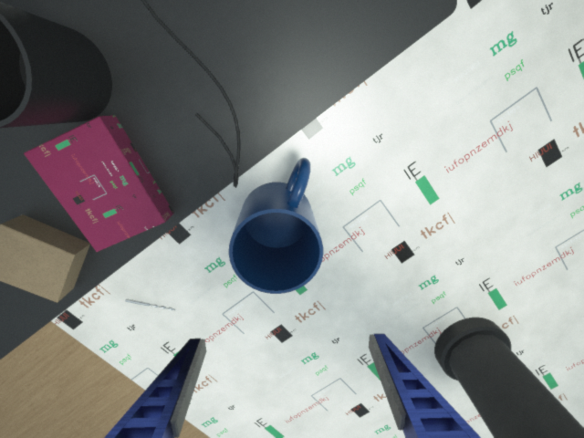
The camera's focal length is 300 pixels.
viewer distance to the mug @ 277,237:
33.2 centimeters
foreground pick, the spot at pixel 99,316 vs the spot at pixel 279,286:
the spot at pixel 279,286
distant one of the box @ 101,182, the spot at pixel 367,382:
the spot at pixel 367,382
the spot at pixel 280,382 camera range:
41.1 centimeters
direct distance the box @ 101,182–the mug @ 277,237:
17.6 centimeters
